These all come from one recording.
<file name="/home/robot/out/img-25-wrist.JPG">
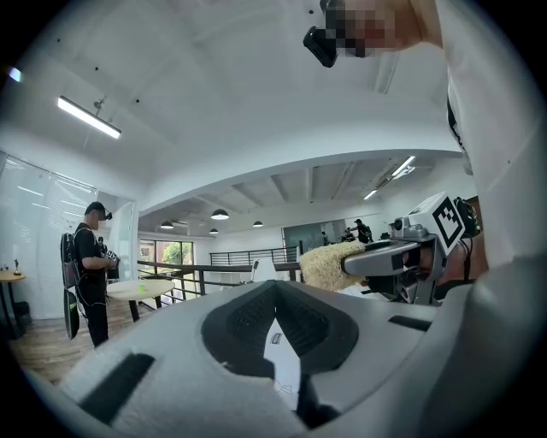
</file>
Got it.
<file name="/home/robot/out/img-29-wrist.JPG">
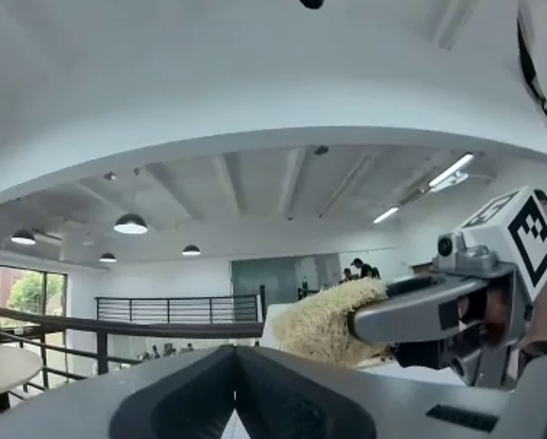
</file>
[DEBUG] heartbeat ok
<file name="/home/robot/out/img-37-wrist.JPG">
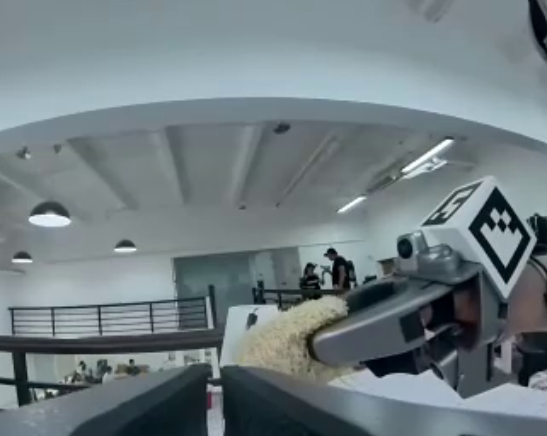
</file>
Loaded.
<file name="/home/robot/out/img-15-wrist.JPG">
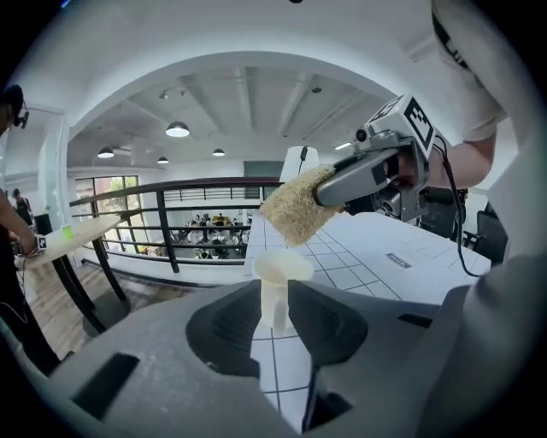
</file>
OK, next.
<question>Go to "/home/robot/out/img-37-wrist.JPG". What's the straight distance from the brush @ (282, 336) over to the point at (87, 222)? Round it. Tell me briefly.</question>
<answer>Best guess: 7.2 meters.</answer>
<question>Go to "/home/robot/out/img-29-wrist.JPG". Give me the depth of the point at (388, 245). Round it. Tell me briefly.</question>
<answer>Approximately 7.6 meters.</answer>
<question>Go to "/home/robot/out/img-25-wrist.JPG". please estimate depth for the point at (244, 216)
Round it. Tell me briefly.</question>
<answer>Somewhere near 7.8 meters.</answer>
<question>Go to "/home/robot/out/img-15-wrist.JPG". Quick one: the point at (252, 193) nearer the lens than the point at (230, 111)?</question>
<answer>No</answer>
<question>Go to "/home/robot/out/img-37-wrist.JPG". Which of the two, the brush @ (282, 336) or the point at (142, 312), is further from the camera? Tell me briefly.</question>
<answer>the point at (142, 312)</answer>
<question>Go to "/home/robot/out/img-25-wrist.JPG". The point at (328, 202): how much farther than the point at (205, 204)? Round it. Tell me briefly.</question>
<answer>Approximately 1.0 meters.</answer>
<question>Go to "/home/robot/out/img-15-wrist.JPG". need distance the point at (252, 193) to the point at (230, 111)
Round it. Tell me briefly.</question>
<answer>4.1 meters</answer>
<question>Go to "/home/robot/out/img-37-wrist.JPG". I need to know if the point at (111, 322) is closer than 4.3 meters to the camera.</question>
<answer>No</answer>
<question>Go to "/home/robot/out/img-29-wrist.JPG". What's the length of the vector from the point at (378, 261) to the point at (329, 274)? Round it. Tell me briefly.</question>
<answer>They're about 1.9 meters apart.</answer>
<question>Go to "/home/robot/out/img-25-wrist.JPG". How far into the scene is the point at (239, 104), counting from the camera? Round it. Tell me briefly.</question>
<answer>About 1.9 meters from the camera.</answer>
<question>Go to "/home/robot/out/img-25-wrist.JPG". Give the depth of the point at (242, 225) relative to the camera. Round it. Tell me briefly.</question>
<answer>Depth: 7.8 meters.</answer>
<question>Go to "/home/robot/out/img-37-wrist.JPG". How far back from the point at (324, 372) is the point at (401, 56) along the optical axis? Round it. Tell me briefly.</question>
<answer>Something like 1.6 meters.</answer>
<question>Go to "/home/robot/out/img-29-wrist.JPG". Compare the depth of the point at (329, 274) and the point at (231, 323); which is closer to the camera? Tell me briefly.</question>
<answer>The point at (231, 323) is closer to the camera.</answer>
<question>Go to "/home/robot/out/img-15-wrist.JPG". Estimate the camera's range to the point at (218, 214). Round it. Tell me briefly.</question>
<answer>I'd say 8.2 meters.</answer>
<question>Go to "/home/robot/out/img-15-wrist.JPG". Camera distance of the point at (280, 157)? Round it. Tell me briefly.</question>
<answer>The camera is 6.5 meters from the point at (280, 157).</answer>
